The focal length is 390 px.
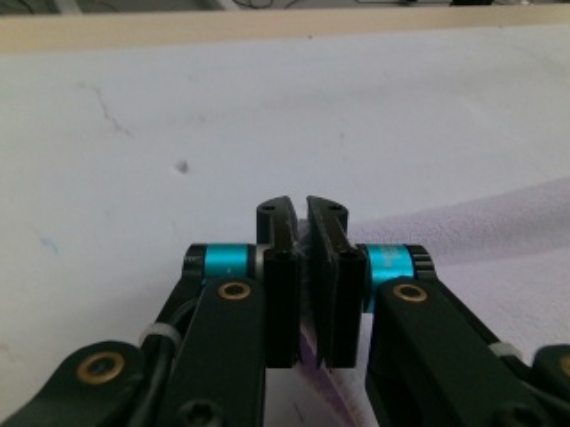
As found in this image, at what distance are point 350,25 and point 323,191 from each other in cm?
17.8

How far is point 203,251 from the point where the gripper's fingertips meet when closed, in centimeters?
3.7

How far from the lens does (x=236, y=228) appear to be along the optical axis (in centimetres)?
14.8

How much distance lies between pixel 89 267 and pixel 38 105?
0.088 meters

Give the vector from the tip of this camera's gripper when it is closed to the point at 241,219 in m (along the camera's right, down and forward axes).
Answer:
(-0.020, -0.005, 0.038)

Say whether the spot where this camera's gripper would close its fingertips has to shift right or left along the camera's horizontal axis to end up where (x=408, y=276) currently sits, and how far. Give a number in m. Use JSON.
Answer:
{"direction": "right", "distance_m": 0.023}

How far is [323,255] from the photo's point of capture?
8.3 cm

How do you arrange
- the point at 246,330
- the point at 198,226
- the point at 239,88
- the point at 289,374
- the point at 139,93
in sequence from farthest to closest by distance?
the point at 239,88, the point at 139,93, the point at 198,226, the point at 289,374, the point at 246,330

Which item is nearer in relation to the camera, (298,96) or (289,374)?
(289,374)

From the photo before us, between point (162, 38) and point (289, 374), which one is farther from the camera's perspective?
point (162, 38)

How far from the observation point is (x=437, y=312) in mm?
68

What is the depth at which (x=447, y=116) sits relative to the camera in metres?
0.238

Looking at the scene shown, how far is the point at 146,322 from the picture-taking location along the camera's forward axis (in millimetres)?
118

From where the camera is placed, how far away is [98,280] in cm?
12.2

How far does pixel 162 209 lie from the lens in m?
0.146

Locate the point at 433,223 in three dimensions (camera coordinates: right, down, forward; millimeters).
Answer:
(66, 4, 177)

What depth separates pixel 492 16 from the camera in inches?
15.06

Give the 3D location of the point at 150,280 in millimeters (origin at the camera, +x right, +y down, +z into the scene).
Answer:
(-45, 22, 127)

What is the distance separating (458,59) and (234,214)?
232 millimetres

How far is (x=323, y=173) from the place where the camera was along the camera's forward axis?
18.0cm

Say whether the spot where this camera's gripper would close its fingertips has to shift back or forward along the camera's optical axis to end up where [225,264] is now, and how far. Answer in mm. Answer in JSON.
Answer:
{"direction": "back", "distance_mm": 32}

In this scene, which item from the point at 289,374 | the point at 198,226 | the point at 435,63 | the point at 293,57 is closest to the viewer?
the point at 289,374

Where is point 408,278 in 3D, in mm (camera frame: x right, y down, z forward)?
(25, 13, 81)

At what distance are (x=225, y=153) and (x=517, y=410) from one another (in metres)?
0.144

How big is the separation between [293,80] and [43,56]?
0.130m

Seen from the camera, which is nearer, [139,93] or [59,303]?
[59,303]

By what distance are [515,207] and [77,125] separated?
0.211 meters
